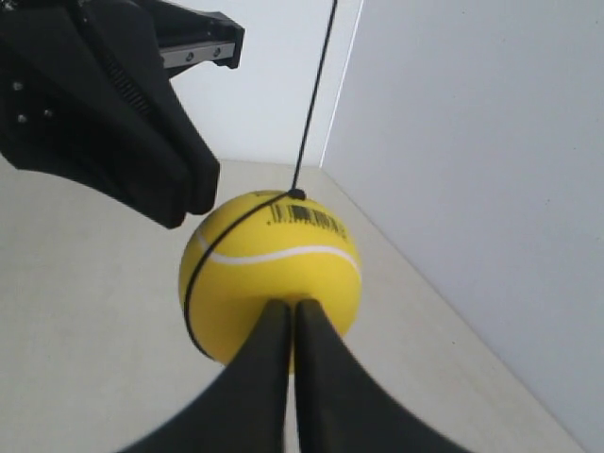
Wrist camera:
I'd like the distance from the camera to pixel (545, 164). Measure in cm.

45.6 cm

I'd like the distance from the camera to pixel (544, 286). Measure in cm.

45.2 cm

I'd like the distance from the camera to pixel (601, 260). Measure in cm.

40.2 cm

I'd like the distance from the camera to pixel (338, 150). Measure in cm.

85.6 cm

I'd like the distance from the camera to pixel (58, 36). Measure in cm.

13.2 cm

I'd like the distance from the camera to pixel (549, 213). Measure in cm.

45.1 cm

